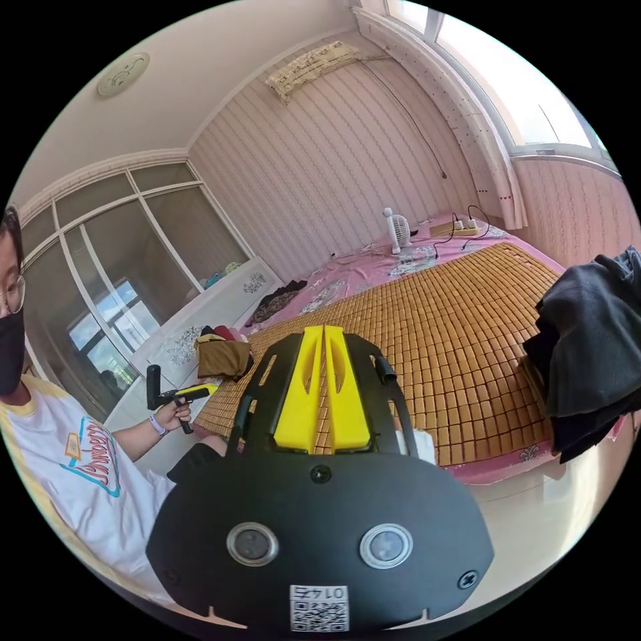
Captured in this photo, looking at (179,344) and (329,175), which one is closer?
(179,344)

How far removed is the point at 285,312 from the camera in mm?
1496

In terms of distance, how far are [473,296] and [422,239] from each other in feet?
2.851

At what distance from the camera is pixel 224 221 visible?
2088 millimetres

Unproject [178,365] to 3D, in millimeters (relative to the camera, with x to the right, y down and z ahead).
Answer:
(-1162, 313, 1244)

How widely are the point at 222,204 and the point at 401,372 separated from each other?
2.786 meters

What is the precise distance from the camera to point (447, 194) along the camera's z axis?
4.323 ft

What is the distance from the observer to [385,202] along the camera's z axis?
5.219 feet

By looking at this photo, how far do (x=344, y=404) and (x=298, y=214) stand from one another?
228.5 centimetres

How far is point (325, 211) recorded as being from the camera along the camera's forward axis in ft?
5.998

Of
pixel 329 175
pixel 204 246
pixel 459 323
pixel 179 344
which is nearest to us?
pixel 459 323

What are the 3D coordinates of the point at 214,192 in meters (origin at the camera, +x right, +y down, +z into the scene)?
(-1.448, -1.808, 1.888)

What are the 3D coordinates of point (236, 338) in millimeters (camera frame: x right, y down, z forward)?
(-582, 76, 1197)

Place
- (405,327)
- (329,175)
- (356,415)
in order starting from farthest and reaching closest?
(329,175) > (405,327) > (356,415)

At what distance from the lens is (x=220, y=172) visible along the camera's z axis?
169.1 centimetres

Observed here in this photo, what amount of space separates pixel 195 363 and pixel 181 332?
29.7cm

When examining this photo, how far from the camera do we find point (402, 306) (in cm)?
71.7

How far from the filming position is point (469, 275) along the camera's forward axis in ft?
1.997

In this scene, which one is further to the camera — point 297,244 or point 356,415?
point 297,244

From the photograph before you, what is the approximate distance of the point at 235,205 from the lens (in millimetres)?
1977

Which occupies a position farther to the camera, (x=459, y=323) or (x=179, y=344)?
(x=179, y=344)

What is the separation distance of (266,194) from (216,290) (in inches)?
49.39

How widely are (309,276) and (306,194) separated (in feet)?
3.040
